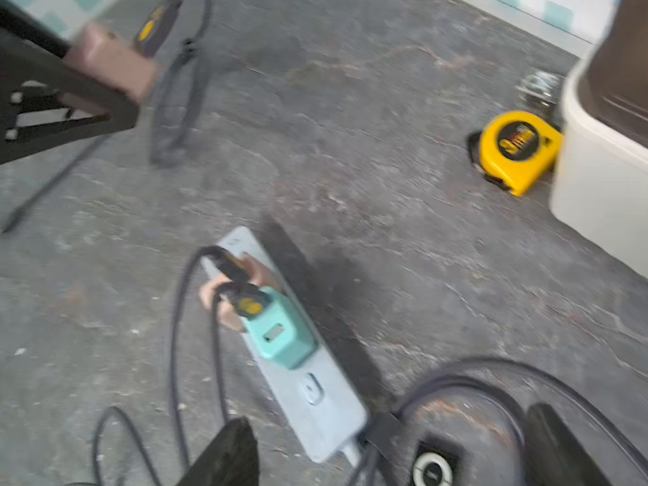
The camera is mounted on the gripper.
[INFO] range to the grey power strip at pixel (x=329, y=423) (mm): 282
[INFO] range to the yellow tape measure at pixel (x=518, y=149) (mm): 317
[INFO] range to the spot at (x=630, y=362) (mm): 243
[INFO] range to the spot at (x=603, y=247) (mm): 278
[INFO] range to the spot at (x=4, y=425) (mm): 397
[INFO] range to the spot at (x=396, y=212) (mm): 355
